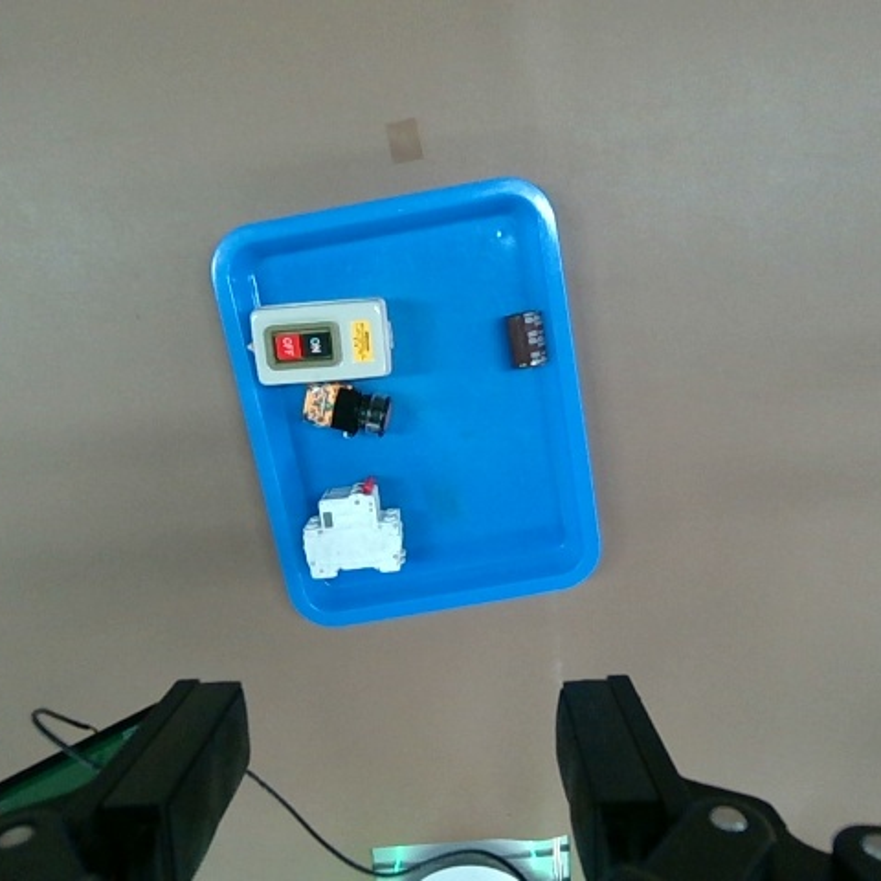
Q1. For the blue tray, is its width over 170 millimetres?
A1. Yes.

Q2. Give the depth of the blue tray relative to the camera. Use mm. Digits only.
A2. 598

